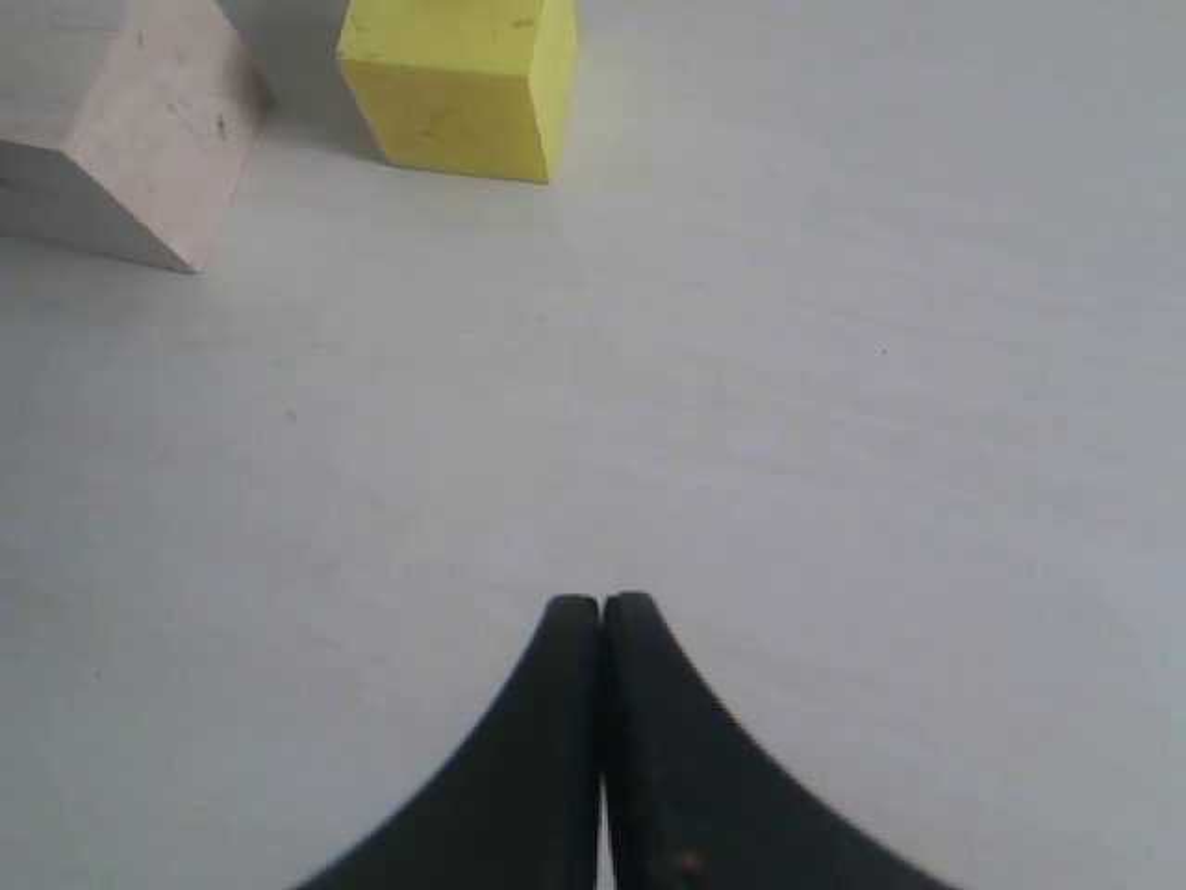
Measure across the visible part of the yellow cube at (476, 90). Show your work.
True span ~ 7.8 cm
Endpoints: (353, 90), (571, 90)
Apparent span = 571 - 353 = 218 px
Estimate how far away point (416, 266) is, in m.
0.32
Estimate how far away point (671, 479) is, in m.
0.29
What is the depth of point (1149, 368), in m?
0.29
